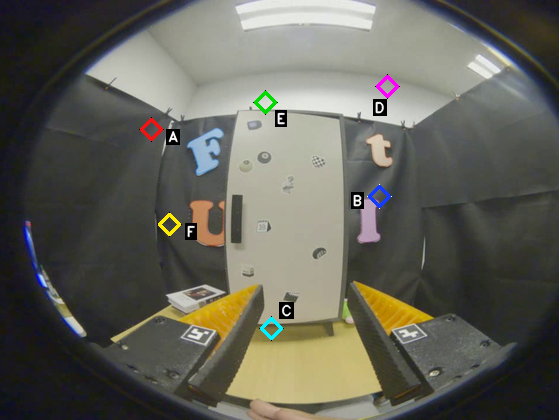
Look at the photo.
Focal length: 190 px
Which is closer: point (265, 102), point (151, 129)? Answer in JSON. {"estimate": "point (151, 129)"}
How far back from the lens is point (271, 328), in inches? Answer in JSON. {"estimate_in": 25.3}
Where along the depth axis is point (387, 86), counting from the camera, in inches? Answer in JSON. {"estimate_in": 46.4}
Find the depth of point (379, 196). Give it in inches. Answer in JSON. {"estimate_in": 42.3}
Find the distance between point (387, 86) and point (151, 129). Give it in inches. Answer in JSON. {"estimate_in": 78.6}
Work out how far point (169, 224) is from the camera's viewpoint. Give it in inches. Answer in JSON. {"estimate_in": 42.9}
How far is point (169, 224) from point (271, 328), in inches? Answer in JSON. {"estimate_in": 36.5}
